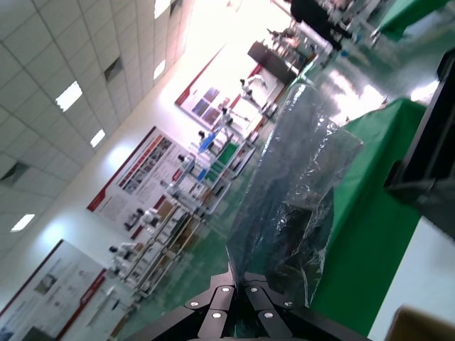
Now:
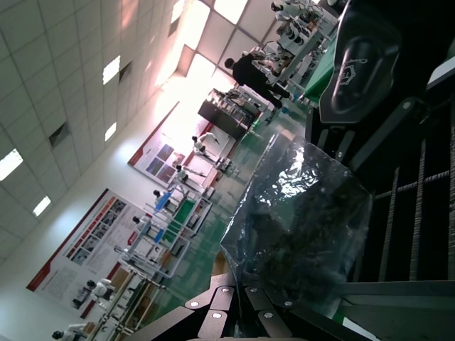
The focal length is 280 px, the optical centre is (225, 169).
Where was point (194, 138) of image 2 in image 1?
[242, 80]
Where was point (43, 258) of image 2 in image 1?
[99, 185]
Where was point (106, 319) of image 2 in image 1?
[153, 242]
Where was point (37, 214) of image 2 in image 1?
[93, 145]
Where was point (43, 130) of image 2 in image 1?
[99, 64]
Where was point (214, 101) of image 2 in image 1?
[265, 42]
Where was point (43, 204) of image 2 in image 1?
[98, 136]
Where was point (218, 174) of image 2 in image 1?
[263, 119]
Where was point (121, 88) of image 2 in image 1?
[172, 23]
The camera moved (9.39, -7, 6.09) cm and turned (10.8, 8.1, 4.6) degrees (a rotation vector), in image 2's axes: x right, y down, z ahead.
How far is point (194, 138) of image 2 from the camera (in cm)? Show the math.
In image 1: (242, 80)
Lens distortion: small
With the camera's turn undone = (242, 80) rotated by (-10.8, -8.1, -4.6) degrees = (198, 136)
Disparity in x = 198 - 194 = 4 px, too small to triangulate
Depth ≈ 901.7 cm
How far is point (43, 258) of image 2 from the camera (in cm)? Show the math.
In image 1: (99, 185)
Lens distortion: small
With the camera's turn undone = (99, 185) rotated by (-10.8, -8.1, -4.6) degrees = (46, 256)
Disparity in x = 46 - 43 = 3 px, too small to triangulate
Depth ≈ 726.5 cm
